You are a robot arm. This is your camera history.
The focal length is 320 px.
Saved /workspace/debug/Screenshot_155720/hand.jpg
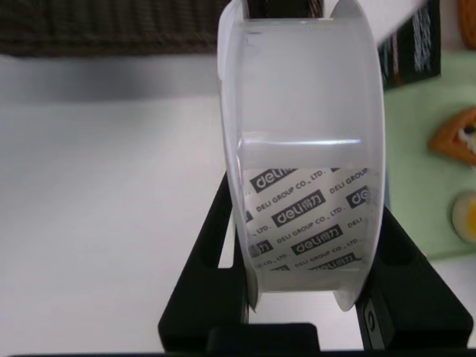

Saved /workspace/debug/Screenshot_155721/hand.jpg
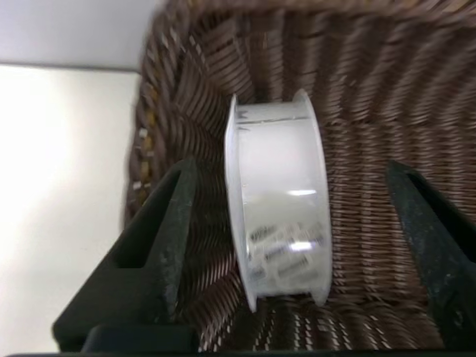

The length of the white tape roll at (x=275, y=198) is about 8.7 centimetres.
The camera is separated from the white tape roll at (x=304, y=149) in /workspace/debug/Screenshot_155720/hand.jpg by 7.7 centimetres.
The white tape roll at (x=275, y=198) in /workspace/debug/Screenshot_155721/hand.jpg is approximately 3.9 centimetres in width.
